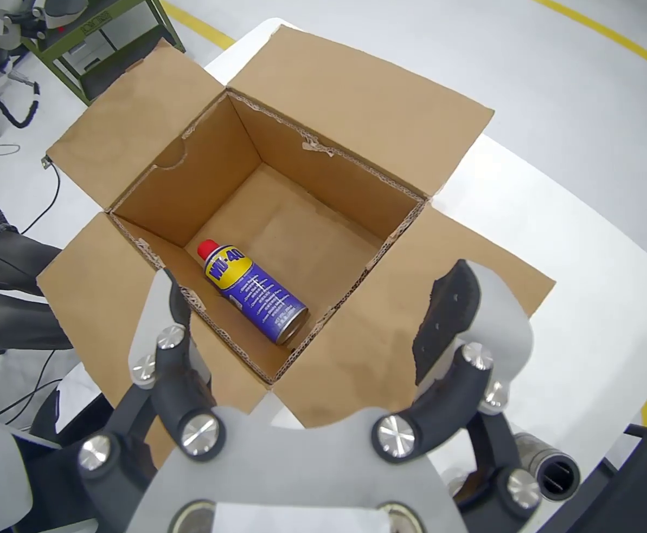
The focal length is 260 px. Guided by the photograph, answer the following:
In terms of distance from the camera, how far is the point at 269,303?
1.118 feet

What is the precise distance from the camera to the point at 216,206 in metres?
0.450

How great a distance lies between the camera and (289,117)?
11.83 inches

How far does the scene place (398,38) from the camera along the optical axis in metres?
1.326

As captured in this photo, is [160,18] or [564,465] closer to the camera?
[564,465]

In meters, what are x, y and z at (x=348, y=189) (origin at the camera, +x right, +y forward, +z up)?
(0.029, 0.340, 0.101)

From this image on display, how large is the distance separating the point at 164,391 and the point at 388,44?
1.797 m

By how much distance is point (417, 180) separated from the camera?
25.9cm

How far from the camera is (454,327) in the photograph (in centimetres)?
8.4

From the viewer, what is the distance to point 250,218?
1.471ft

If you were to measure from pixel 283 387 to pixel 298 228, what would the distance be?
265 mm

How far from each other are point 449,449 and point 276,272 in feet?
1.121

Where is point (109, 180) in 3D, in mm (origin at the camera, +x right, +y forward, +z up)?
(-279, 307, 111)

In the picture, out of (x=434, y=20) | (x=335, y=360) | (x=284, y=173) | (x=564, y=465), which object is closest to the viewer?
(x=335, y=360)

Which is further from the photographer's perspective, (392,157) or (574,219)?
(574,219)

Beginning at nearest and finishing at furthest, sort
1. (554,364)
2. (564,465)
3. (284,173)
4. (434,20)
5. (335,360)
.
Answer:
(335,360) < (564,465) < (554,364) < (284,173) < (434,20)

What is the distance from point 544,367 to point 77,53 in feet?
7.292

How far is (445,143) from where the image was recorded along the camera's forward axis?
264 mm

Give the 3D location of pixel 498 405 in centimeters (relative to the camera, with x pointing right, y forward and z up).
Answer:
(4.9, 7.5, -4.0)

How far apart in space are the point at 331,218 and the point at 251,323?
0.682 ft

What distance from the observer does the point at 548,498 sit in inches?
10.12

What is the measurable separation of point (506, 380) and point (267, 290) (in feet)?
0.992

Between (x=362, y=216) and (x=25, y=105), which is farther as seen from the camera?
(x=25, y=105)
